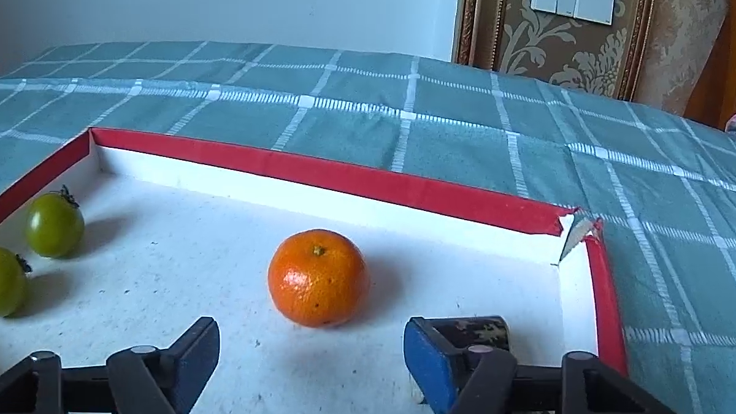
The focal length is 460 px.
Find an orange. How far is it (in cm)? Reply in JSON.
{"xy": [318, 274], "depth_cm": 18.3}
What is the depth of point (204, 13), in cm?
72.6
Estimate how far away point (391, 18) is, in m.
0.730
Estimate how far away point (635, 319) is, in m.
0.198
